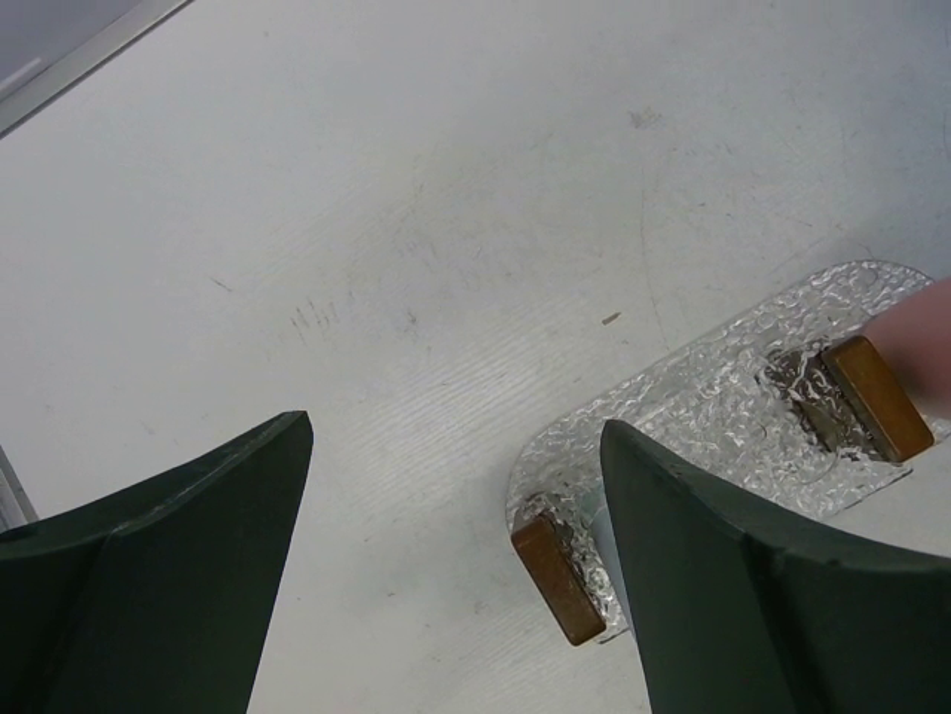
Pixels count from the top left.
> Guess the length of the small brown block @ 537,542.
about 0.058 metres
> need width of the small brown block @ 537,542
about 0.019 metres
